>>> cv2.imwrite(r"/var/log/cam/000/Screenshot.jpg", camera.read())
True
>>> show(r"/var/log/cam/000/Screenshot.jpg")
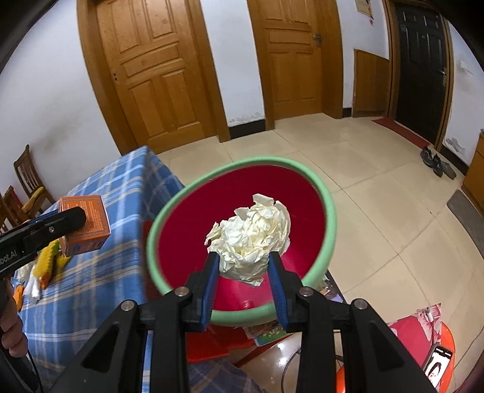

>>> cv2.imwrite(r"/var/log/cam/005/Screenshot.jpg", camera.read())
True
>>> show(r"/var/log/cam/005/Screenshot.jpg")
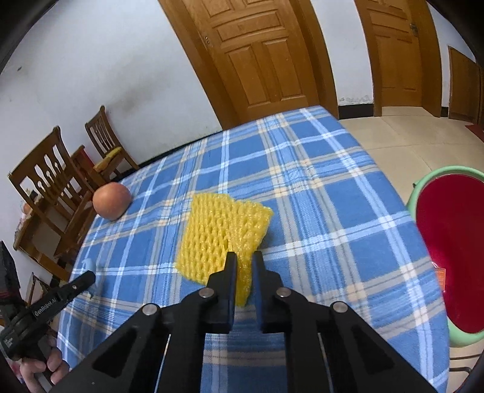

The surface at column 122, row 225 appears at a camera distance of 27.0 cm.
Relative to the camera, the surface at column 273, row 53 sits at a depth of 107.8 cm.
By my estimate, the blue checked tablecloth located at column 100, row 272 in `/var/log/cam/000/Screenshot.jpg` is 16.8 cm from the camera.
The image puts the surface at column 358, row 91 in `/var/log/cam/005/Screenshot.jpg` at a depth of 103.0 cm.
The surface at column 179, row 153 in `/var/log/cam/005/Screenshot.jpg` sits 35.4 cm from the camera.
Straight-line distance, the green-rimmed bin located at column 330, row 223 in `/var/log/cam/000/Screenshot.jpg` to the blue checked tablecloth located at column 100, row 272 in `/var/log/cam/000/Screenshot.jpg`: 27.3 cm.
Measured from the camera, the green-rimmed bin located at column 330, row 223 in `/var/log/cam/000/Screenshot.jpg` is 17.8 cm away.
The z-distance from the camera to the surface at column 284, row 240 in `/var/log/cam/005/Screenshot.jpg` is 15.3 cm.
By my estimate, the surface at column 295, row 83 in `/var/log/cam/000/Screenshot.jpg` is 156.0 cm from the camera.
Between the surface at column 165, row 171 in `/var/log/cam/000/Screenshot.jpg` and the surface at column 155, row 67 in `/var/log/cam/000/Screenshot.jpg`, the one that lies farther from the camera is the surface at column 155, row 67 in `/var/log/cam/000/Screenshot.jpg`.
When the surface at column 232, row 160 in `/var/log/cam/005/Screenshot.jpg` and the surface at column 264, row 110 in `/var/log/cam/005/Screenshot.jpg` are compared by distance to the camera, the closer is the surface at column 232, row 160 in `/var/log/cam/005/Screenshot.jpg`.
